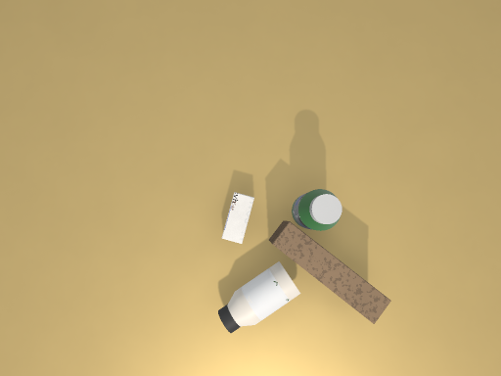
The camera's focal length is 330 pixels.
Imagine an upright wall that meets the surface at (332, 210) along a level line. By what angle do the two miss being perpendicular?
Approx. 0°.

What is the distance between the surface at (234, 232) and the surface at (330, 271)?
Approx. 0.12 m.

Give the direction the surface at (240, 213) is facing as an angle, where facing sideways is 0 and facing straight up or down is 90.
Approx. 90°.

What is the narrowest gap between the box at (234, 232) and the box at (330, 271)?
Approx. 0.03 m.

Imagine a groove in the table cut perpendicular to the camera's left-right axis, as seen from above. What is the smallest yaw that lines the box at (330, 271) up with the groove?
Approx. 54°.

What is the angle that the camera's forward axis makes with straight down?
Approx. 5°.

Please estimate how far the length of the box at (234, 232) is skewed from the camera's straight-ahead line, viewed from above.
Approx. 14°.

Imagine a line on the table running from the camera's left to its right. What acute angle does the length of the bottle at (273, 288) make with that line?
Approx. 34°.

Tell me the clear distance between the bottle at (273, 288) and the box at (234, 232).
Approx. 0.04 m.

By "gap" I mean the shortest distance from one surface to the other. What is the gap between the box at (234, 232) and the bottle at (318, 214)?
Approx. 0.05 m.

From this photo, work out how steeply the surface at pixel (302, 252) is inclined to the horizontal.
Approx. 0°.

